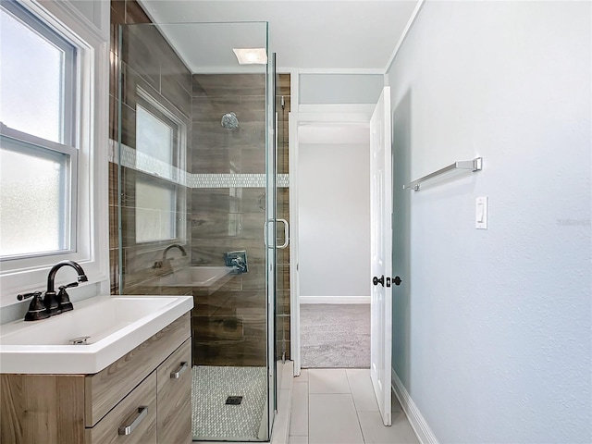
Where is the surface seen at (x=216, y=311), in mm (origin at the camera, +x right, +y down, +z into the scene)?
(-520, 587, 2264)

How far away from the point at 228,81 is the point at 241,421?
6.72ft

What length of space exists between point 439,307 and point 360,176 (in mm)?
3811

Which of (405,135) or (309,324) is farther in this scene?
(309,324)

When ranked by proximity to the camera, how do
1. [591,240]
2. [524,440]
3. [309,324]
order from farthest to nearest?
1. [309,324]
2. [524,440]
3. [591,240]

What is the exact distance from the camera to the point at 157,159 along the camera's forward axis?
6.98ft

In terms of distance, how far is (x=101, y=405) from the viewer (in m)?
0.93

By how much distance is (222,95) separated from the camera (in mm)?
2223

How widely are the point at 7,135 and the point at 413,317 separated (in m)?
2.22

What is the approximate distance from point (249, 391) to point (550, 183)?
6.26ft

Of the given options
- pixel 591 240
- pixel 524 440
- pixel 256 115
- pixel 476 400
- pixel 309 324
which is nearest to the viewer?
pixel 591 240

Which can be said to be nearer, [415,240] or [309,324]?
[415,240]

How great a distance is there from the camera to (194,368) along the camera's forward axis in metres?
2.03

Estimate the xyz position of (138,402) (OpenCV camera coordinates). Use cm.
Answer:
(-51, 59, 112)

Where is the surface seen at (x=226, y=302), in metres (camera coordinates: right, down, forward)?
(-0.46, 0.53, 2.28)

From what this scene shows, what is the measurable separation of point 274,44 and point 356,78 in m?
0.81

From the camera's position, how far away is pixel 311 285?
543 cm

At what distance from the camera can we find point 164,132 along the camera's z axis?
216cm

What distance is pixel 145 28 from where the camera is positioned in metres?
2.03

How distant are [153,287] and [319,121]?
1891mm

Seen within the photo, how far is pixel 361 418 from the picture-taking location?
2244mm

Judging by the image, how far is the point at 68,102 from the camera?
5.32ft

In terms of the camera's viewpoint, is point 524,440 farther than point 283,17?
No
